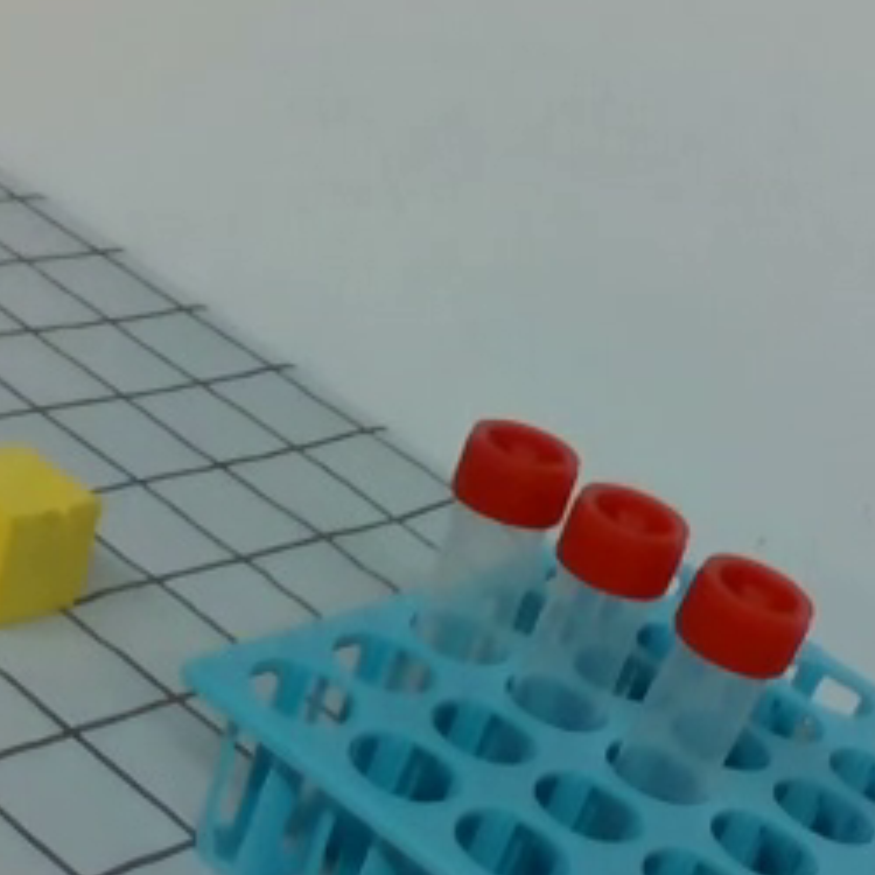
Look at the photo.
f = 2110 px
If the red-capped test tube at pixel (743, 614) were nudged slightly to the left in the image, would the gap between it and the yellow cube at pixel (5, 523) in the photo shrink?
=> yes
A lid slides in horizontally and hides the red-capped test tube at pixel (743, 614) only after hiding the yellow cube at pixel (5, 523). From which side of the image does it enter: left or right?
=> left
